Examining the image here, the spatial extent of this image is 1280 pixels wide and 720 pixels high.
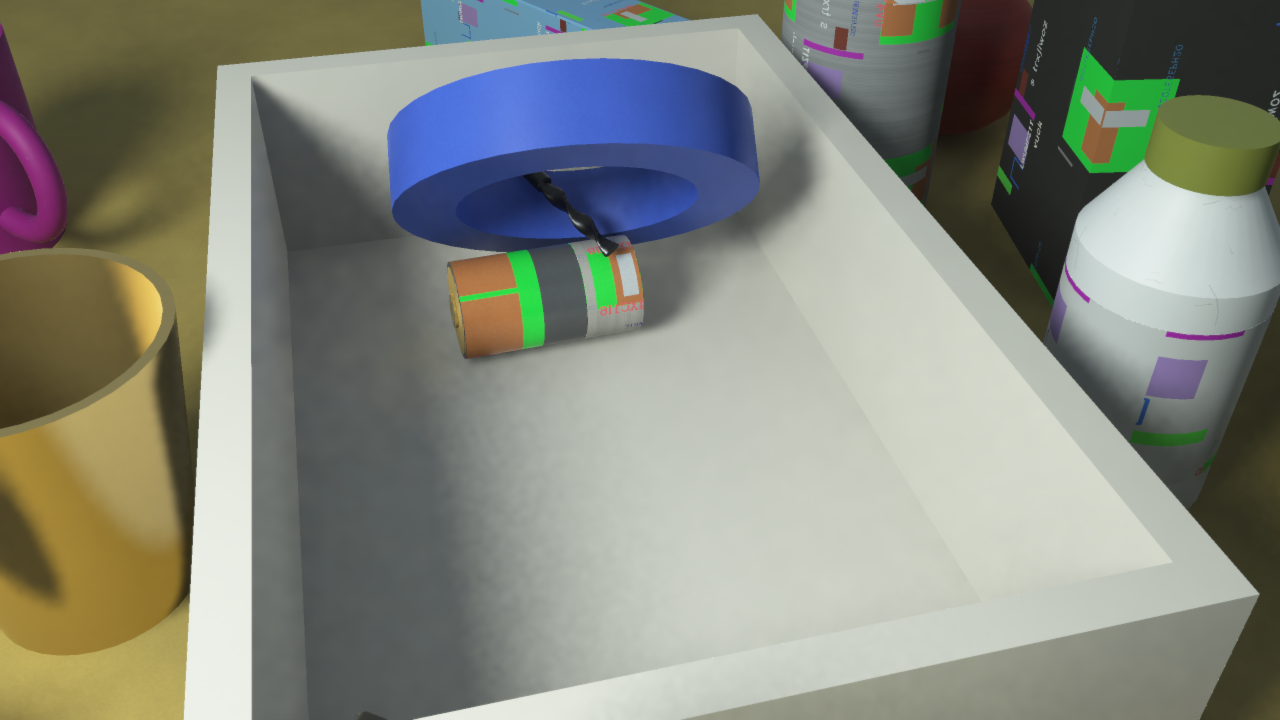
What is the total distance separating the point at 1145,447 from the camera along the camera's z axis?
1.093 feet

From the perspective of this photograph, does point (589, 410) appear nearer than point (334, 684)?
No

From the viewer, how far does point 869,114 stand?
434mm

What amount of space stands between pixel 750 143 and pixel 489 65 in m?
0.124

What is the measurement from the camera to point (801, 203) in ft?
1.352

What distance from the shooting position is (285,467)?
0.329 meters

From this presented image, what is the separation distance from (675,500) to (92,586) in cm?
15.7

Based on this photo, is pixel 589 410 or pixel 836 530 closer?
pixel 836 530

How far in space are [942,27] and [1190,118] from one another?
0.447 feet

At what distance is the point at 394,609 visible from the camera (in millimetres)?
320

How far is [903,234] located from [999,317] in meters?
0.044

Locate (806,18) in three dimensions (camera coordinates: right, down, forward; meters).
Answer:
(0.059, -0.121, 0.426)

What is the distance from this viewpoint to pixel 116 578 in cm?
29.8

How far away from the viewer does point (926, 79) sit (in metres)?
0.432

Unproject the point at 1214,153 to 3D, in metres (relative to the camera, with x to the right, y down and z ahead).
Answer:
(0.140, -0.050, 0.292)

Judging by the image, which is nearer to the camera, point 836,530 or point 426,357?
point 836,530

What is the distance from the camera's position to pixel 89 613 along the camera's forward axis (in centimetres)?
30.1

